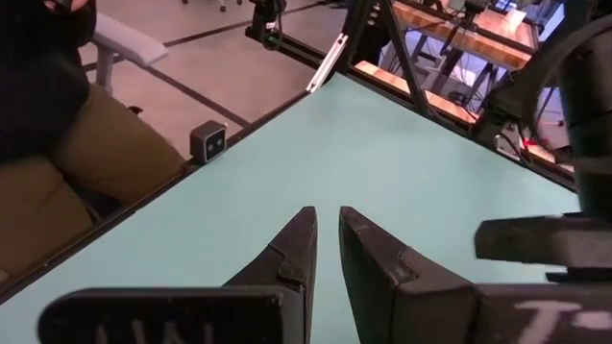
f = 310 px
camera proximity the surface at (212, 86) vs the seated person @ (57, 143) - the seated person @ (57, 143)
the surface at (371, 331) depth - 7.4 cm
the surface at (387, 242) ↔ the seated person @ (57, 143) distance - 49.2 cm
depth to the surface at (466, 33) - 149.4 cm
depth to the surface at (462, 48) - 151.9 cm
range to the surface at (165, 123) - 183.5 cm
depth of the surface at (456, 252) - 44.7 cm
